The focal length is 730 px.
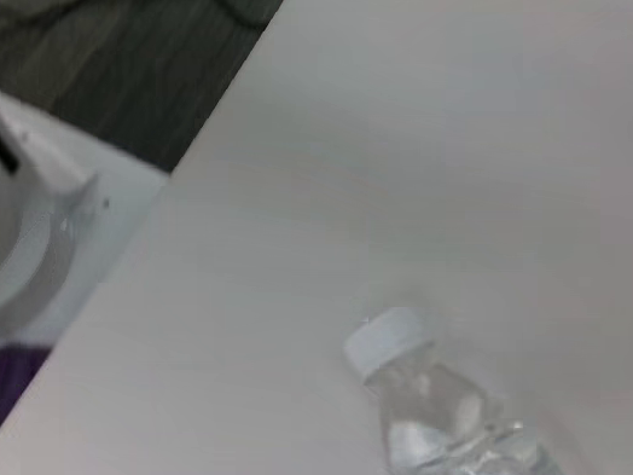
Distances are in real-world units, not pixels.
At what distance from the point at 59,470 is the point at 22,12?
1.336 metres

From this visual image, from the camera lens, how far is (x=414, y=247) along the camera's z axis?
0.344 metres

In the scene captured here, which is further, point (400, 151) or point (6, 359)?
point (6, 359)

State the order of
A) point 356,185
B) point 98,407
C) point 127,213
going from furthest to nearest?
point 127,213
point 356,185
point 98,407

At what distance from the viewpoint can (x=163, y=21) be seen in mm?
1440

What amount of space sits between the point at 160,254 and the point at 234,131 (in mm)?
73

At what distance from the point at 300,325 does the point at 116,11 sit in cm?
127.8

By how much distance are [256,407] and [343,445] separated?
0.040 metres

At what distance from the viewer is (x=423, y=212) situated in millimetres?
351

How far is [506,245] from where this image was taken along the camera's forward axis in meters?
0.348

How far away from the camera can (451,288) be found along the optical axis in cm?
33.8

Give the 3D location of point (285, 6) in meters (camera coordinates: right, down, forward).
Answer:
(-0.016, -0.123, 0.390)

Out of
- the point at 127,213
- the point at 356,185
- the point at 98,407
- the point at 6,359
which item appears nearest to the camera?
the point at 98,407

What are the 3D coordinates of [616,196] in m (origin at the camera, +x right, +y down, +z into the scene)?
(0.145, -0.020, 0.361)

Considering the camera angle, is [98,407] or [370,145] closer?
[98,407]

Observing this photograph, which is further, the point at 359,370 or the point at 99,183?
the point at 99,183

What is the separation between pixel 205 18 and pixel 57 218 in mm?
745

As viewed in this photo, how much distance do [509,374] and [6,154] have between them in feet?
1.797

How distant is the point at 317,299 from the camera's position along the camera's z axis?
13.05 inches

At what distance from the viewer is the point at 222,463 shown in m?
0.303

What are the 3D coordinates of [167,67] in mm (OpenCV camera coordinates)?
(-288, -330, 1407)

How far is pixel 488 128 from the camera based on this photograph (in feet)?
1.217

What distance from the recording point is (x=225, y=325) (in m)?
0.324
